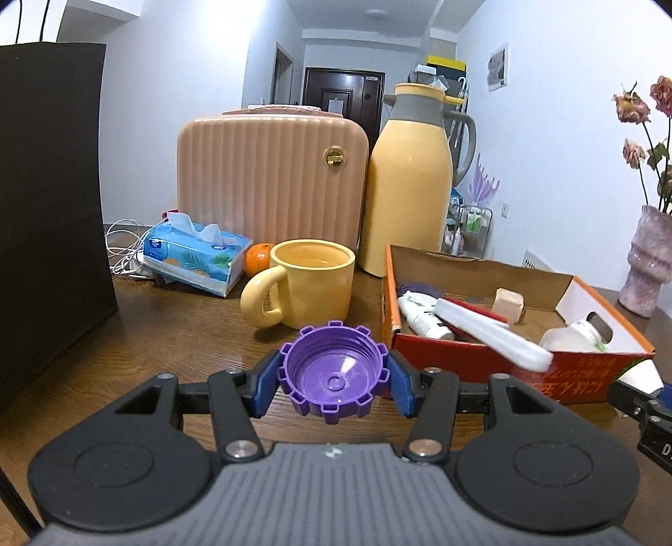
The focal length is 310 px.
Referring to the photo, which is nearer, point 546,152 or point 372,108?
point 546,152

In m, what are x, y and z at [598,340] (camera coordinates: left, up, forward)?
(-0.320, -0.073, 0.275)

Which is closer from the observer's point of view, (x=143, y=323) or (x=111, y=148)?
(x=143, y=323)

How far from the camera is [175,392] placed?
8.3cm

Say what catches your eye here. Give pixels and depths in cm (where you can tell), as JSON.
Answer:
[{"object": "yellow mug", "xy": [309, 290], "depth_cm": 32.2}, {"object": "peach case", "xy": [273, 185], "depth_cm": 44.3}, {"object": "yellow flask", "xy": [410, 189], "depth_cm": 44.0}, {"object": "orange cardboard box", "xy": [462, 357], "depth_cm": 22.6}, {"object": "black panel", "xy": [51, 219]}, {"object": "tissue pack", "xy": [195, 256], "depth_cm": 36.7}]

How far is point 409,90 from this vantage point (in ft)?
1.312

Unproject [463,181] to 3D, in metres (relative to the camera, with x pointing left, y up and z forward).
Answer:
(-1.140, 0.873, 2.515)

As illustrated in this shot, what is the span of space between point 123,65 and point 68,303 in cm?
344.1

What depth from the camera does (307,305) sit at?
330 mm

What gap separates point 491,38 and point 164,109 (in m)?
2.903

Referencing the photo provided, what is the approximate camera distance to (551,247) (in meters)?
1.194

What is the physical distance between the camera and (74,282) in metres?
0.253

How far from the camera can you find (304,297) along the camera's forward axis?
1.067 ft

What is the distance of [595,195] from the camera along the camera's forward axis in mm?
867

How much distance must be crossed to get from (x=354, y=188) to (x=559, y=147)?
1.310 meters

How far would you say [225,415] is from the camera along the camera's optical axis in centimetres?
7.4

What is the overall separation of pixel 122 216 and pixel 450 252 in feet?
10.401

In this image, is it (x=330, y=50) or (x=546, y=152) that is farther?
(x=330, y=50)
